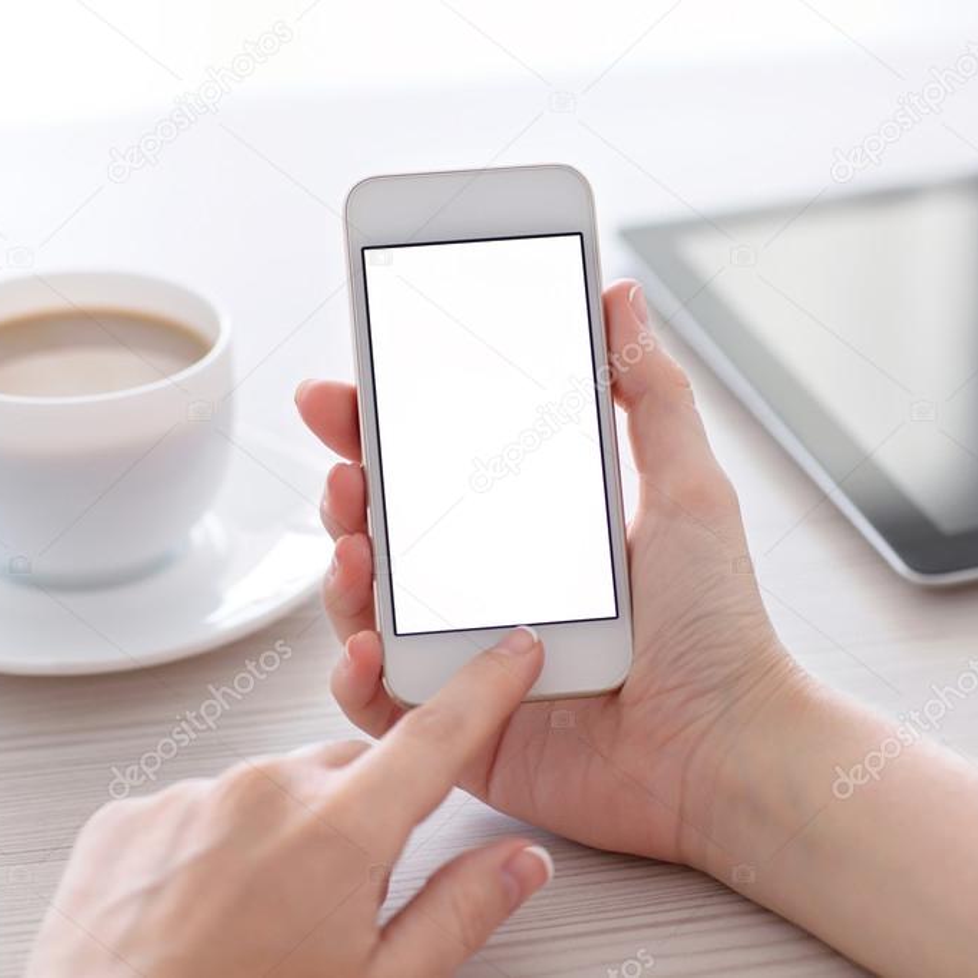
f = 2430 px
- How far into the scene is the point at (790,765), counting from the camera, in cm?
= 56.8
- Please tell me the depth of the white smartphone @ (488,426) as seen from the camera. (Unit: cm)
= 57.7
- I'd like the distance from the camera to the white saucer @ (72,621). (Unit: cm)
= 62.8
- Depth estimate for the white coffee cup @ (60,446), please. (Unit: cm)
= 61.2
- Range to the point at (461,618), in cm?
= 56.3
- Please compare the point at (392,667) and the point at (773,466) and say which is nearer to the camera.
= point at (392,667)
